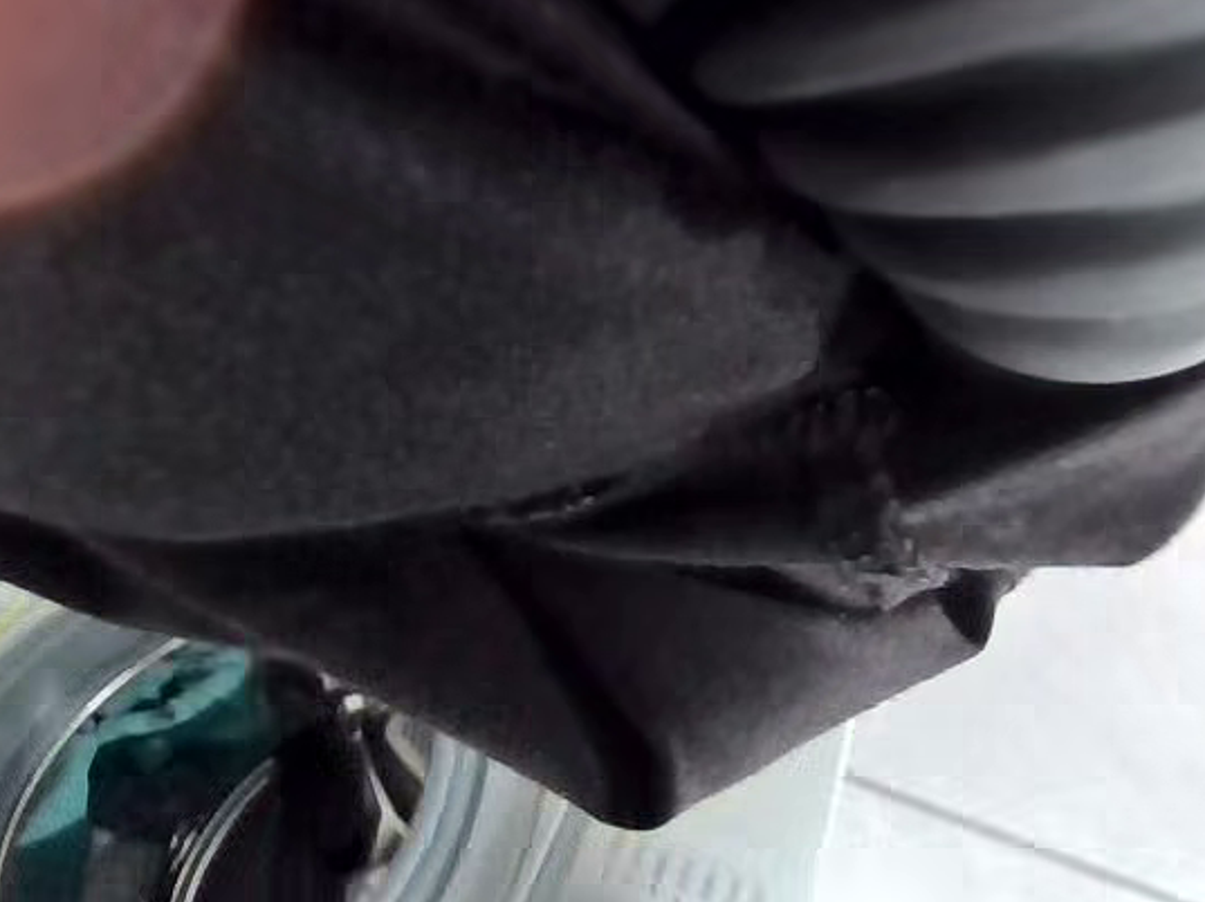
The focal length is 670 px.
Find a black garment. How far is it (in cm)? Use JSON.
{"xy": [458, 387], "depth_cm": 6.5}
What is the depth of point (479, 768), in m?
0.348
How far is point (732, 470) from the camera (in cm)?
8.0
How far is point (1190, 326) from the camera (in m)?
0.068
